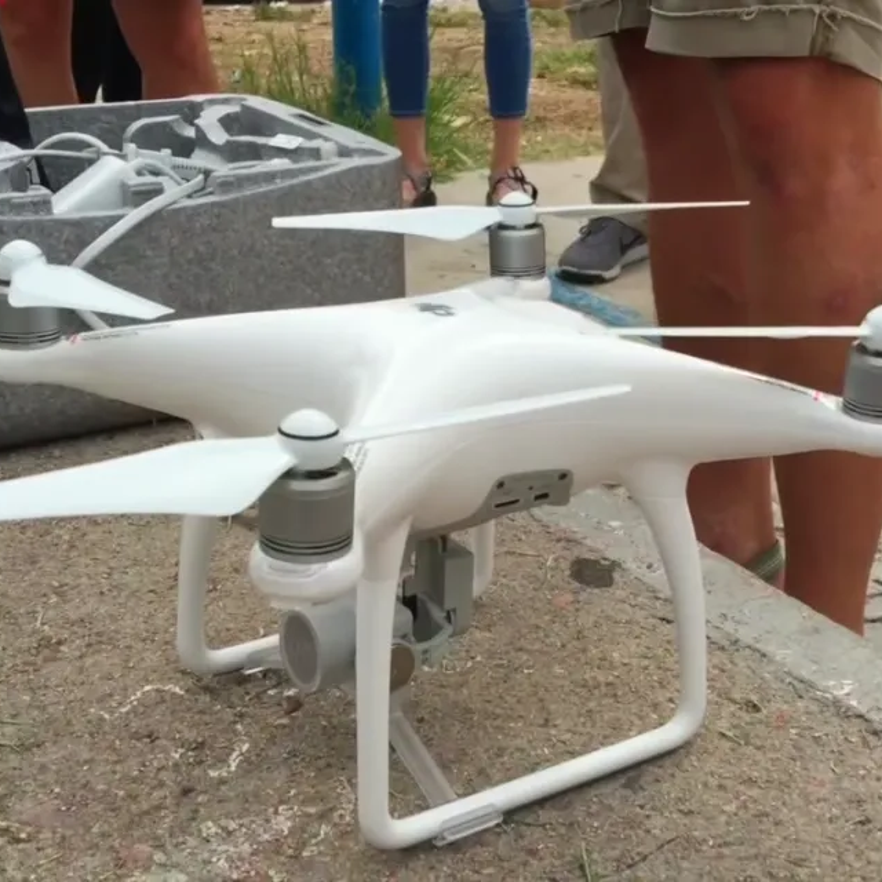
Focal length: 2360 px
greater camera distance (the white propeller near (193, 473), the drone landing gear leg near (540, 782)): drone landing gear leg
the drone landing gear leg near (540, 782) physical width (millimetres): 144
the dji phantom quadcopter near (429, 458) distance to camera (millimetres): 770
the drone landing gear leg near (540, 782) / the dji phantom quadcopter near (429, 458) distance (millimetres): 166
